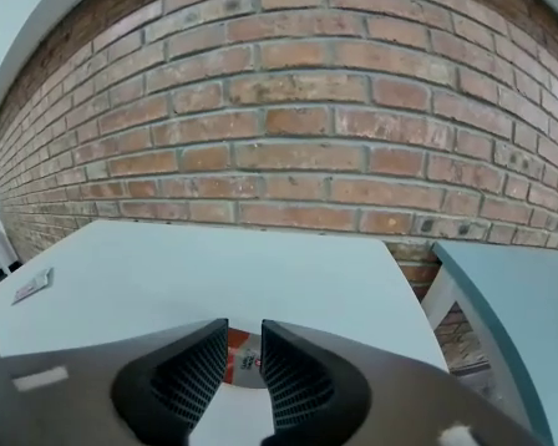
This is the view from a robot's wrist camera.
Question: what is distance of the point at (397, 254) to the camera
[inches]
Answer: 15.2 inches

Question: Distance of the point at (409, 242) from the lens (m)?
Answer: 0.371 metres

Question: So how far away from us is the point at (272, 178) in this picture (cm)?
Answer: 35.2 centimetres

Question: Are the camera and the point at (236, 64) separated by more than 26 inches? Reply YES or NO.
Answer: NO

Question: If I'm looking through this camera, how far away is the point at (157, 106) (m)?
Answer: 0.305 metres

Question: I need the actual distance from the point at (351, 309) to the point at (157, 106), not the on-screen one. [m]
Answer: 0.495 metres

